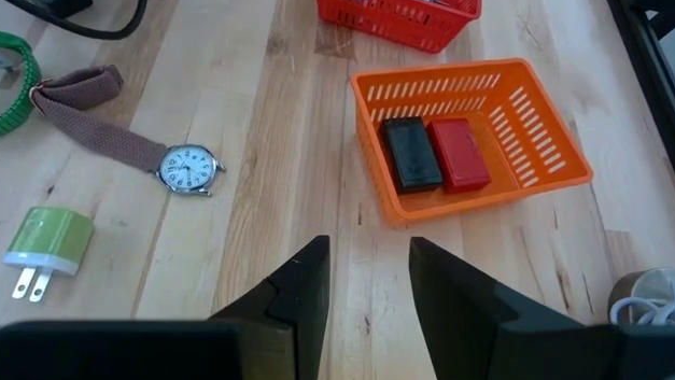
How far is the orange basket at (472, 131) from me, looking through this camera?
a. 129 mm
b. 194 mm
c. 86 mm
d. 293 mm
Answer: d. 293 mm
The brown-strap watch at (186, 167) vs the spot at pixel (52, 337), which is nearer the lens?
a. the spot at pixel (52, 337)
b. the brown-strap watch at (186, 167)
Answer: a. the spot at pixel (52, 337)
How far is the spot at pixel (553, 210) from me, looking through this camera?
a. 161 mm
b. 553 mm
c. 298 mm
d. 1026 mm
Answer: c. 298 mm
